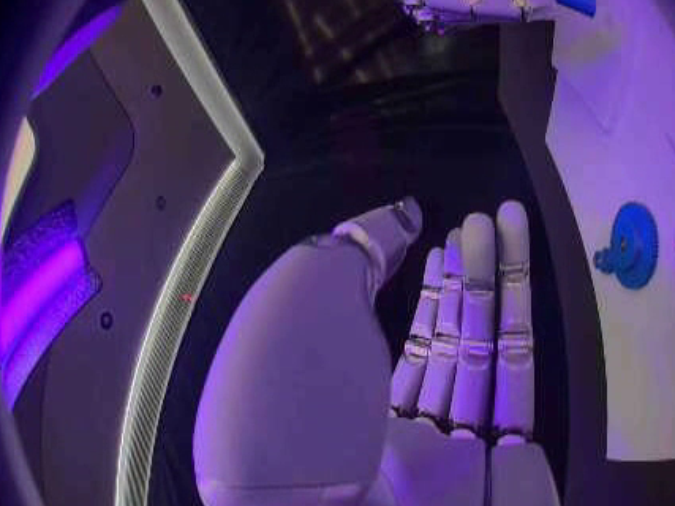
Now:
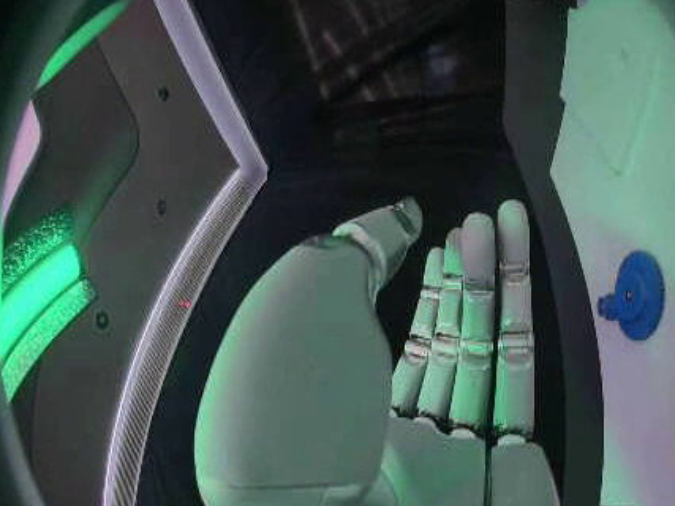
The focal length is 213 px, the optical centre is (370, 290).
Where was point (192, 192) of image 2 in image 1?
[189, 186]
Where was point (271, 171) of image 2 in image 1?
[267, 159]
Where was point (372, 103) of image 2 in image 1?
[366, 85]
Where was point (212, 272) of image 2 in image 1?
[213, 264]
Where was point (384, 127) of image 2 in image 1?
[380, 108]
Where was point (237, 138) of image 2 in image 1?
[233, 128]
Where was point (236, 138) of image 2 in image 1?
[231, 129]
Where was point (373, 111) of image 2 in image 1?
[368, 92]
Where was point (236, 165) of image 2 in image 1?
[232, 155]
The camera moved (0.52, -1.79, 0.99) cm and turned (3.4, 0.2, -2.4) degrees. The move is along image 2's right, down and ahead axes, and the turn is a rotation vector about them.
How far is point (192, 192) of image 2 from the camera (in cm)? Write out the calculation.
In image 1: (189, 186)
Lens distortion: too large to triangulate
Depth ≈ 105.9 cm
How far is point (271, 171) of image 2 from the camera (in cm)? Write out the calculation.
In image 1: (267, 159)
Lens distortion: too large to triangulate
Depth ≈ 144.1 cm
